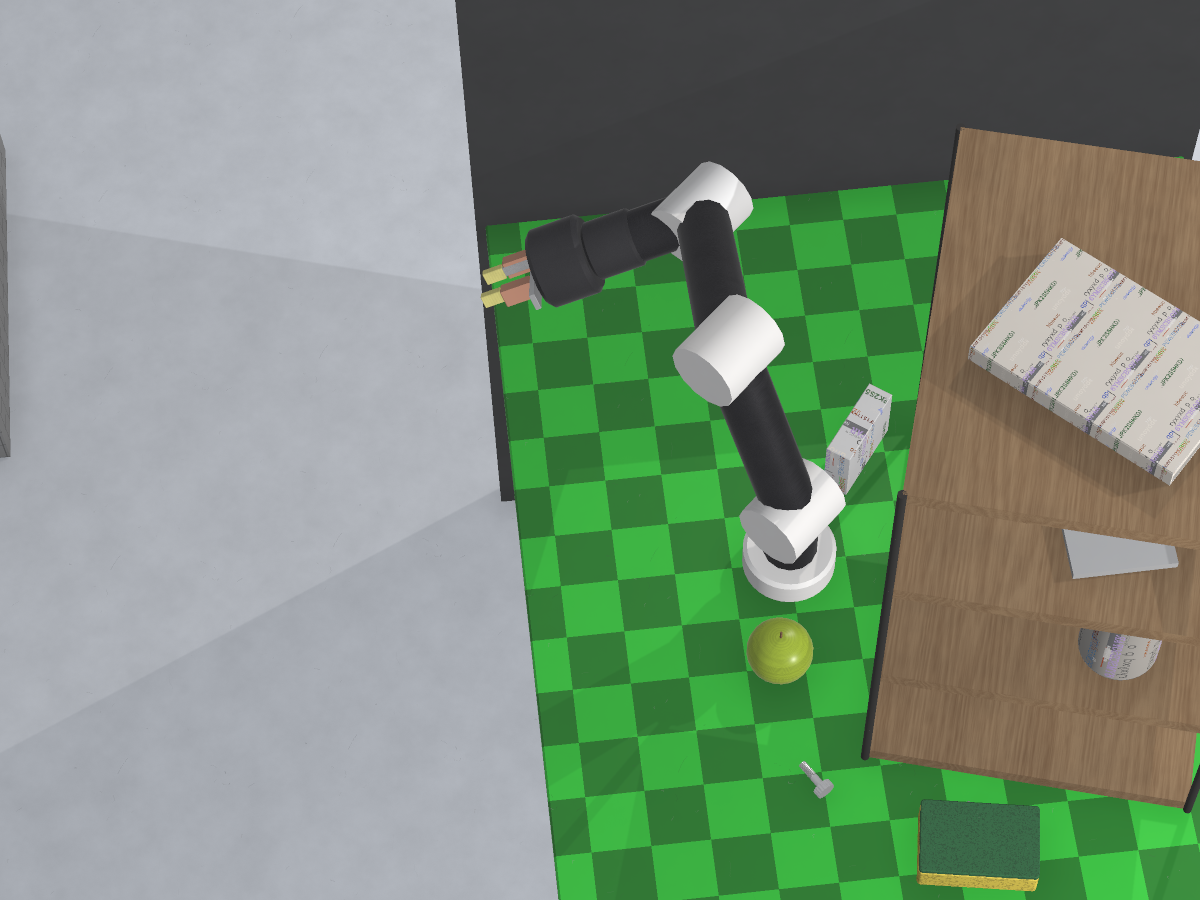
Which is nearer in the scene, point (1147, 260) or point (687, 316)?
point (1147, 260)

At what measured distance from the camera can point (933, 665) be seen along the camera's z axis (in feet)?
9.330

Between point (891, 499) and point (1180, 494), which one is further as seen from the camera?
point (891, 499)

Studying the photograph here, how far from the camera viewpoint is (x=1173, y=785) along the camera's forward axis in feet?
9.728

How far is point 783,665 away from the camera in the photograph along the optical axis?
299.8cm

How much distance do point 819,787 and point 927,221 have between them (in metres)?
0.680

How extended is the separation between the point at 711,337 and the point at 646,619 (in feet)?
1.231

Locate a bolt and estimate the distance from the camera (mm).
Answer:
(820,784), 2969 mm

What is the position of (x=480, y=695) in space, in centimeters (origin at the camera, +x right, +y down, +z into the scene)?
(-14.4, 29.6, 372.1)

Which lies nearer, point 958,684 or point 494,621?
point 958,684

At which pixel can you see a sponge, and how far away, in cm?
(978, 845), 291.6 cm

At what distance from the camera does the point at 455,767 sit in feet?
12.055

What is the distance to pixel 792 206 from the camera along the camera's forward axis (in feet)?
10.906

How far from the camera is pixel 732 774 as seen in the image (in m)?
2.996

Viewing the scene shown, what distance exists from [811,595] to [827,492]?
138mm

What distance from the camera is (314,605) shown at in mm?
3785

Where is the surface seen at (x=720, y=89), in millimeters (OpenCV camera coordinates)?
(123, -368, 3150)

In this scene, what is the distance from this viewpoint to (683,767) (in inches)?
118.13

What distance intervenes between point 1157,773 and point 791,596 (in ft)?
1.303
